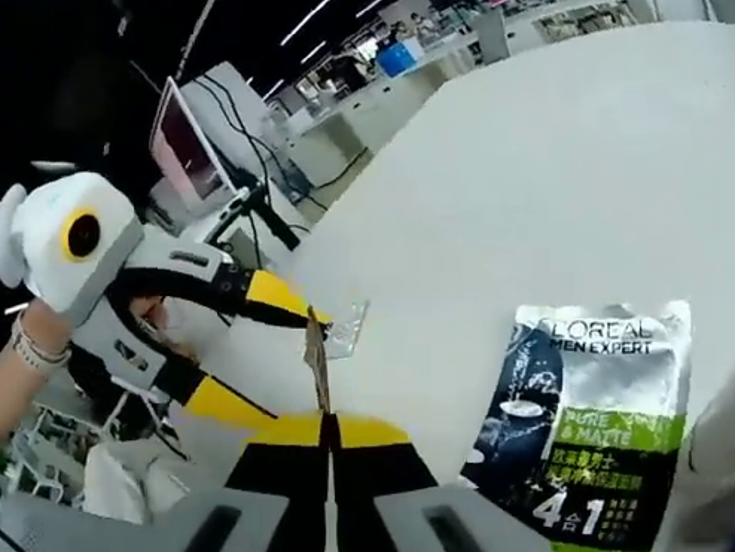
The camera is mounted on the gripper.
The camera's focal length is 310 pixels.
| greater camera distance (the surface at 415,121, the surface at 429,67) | the surface at 429,67 |
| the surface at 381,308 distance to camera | 0.28 m |
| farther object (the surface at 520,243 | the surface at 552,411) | the surface at 520,243 |
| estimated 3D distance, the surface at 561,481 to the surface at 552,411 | 0.04 m |
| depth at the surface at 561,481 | 0.10 m |
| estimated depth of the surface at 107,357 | 0.12 m |
